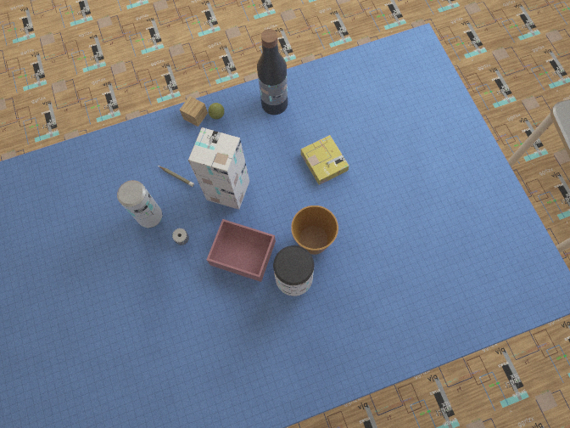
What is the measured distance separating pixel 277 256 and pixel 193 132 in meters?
0.383

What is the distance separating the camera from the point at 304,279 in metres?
0.910

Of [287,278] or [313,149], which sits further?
[313,149]

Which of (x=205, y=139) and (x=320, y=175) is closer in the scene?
(x=205, y=139)

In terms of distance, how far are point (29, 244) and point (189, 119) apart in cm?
42.3

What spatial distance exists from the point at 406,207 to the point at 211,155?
0.427m

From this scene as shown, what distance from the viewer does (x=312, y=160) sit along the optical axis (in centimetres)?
108.1

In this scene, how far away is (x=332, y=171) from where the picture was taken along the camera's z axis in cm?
107.1

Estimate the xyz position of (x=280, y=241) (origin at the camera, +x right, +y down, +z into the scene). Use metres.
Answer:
(-0.009, 0.056, 1.049)

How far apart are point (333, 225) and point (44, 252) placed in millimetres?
593

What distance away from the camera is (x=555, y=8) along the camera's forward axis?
2.311 m

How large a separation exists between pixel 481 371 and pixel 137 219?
136.9cm

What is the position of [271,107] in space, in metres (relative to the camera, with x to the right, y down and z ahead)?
(-0.031, -0.233, 1.120)

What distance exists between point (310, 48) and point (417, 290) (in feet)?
5.071

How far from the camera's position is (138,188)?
0.951 m

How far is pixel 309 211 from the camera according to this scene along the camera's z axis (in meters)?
1.002

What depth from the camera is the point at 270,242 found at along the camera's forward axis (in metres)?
1.046

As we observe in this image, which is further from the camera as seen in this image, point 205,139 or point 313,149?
point 313,149

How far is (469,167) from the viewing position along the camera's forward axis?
109.4cm

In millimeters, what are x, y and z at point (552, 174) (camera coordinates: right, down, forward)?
(1071, -158, 2041)

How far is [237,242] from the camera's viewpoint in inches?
41.25
